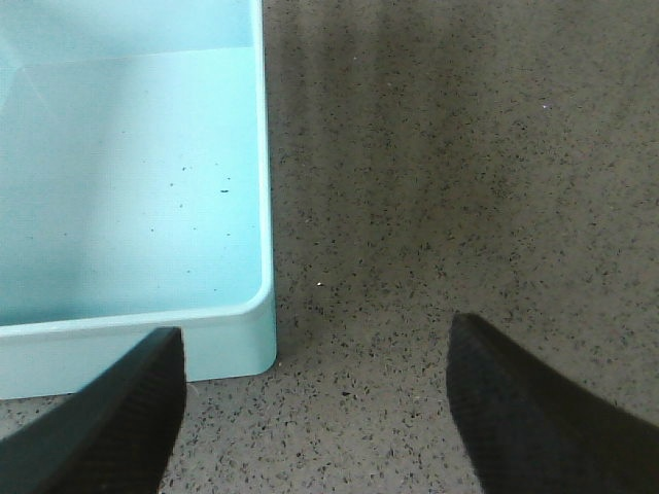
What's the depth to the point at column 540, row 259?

About 32.6 cm from the camera.

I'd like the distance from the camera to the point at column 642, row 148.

Close to 37.6 cm.

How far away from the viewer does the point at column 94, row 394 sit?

Looks like 8.2 cm.

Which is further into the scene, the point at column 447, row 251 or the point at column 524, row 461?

It's the point at column 447, row 251.

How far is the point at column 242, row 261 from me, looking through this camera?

About 32.7 cm from the camera.

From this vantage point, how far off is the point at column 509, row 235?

About 33.7 cm from the camera.

